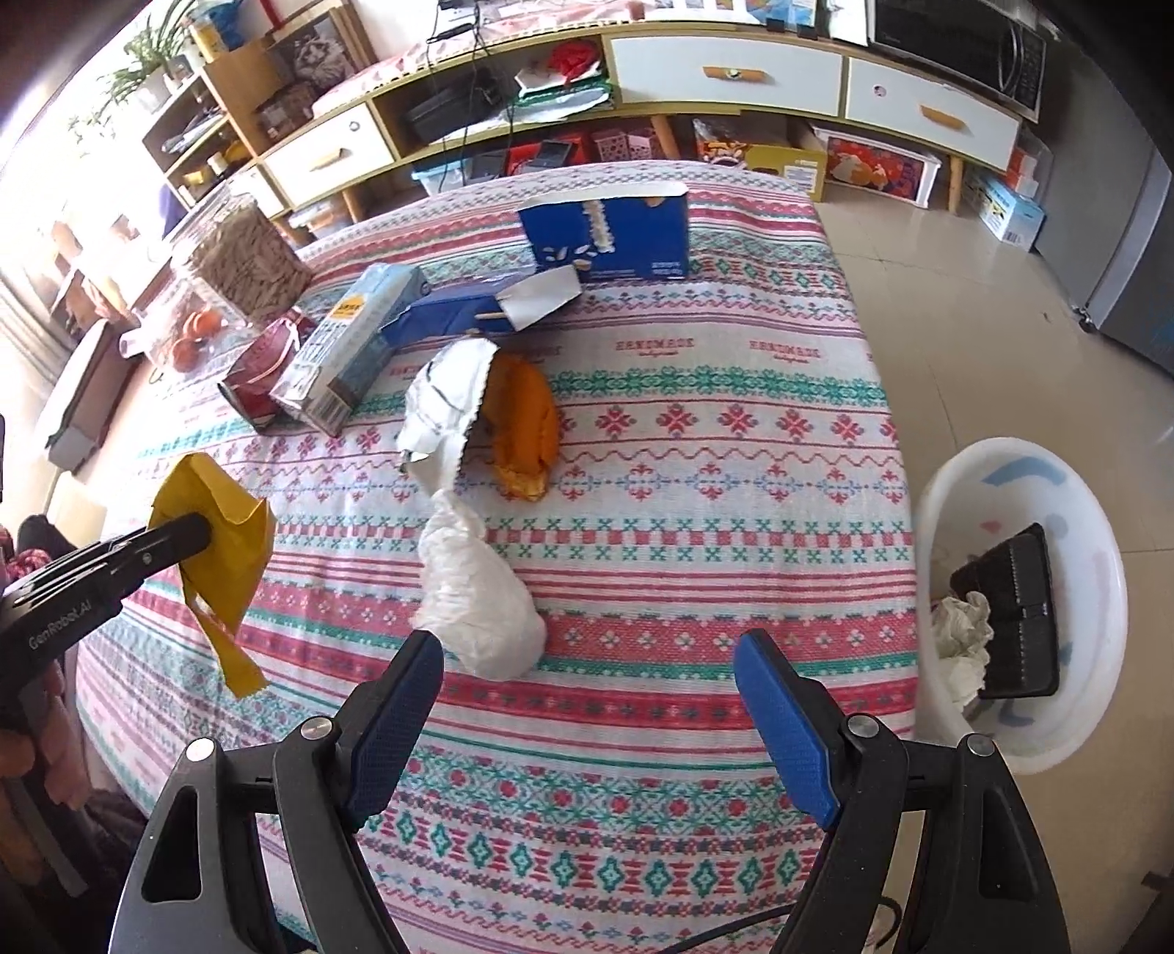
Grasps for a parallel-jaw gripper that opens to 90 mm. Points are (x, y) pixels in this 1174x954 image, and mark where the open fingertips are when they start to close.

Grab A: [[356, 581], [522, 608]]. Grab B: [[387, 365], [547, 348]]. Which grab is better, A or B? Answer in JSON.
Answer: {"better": "B", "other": "finger_hits_object"}

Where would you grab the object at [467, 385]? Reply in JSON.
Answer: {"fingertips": [[388, 368], [522, 412]]}

